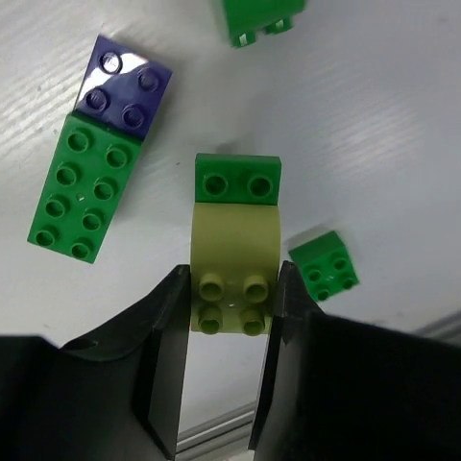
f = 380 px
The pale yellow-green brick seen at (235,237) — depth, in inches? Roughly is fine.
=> It's 5 inches away.
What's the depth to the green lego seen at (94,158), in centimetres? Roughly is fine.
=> 16 centimetres from the camera.
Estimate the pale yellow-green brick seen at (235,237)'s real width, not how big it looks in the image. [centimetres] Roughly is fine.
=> Around 3 centimetres, I'd say.
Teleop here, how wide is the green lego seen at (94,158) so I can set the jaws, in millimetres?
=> Maybe 31 millimetres.
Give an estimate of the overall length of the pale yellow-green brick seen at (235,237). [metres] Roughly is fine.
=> Approximately 0.05 metres.
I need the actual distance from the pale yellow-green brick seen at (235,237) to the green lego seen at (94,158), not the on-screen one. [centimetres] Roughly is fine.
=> Just about 7 centimetres.
